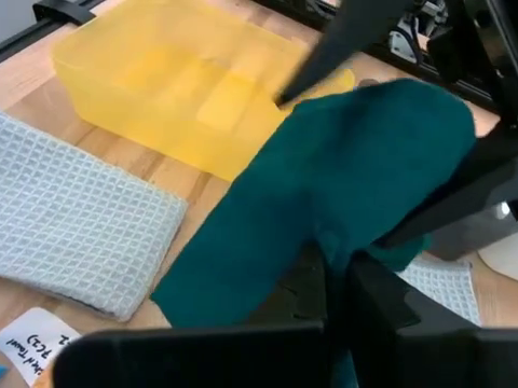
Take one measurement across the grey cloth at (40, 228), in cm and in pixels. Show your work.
Actual span ≈ 10.8 cm
Endpoints: (16, 280), (78, 149)
Span in pixels = √((78 - 16)² + (280 - 149)²) = 145 px
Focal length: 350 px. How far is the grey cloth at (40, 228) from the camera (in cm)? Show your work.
Distance = focal length × actual span / span in pixels = 350 × 10.8 / 145 = 26.1 cm
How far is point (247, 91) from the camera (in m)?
0.431
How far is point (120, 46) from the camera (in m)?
0.360
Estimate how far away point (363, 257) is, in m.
0.091
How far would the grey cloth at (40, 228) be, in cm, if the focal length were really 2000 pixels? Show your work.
Distance = focal length × actual span / span in pixels = 2000 × 10.8 / 145 = 149.0 cm
